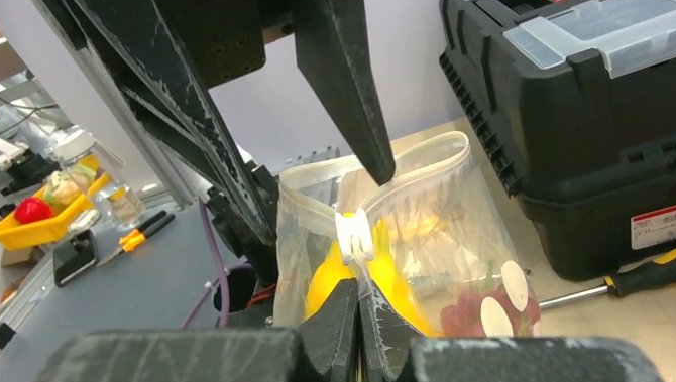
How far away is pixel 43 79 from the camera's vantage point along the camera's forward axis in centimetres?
83.5

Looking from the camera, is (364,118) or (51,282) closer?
(364,118)

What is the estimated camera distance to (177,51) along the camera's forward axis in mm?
131

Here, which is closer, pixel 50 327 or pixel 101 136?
pixel 50 327

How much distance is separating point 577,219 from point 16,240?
1.211 m

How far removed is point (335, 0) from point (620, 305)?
0.357 m

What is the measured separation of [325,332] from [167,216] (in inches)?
30.66

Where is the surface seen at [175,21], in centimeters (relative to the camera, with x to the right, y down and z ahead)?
(-5.8, -6.1, 15.9)

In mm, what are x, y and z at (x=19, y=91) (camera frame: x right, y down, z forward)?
(-791, -250, 1120)

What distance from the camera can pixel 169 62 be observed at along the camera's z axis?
0.430 feet

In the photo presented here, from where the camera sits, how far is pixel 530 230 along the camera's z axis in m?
0.458

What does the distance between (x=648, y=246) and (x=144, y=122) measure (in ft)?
1.313

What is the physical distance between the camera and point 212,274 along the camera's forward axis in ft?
2.026

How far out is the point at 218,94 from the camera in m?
0.754

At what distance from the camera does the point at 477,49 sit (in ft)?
1.428

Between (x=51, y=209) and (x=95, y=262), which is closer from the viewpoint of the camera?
(x=95, y=262)

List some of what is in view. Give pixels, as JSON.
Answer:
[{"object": "zipper", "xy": [430, 171]}]

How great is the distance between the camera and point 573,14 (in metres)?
0.351
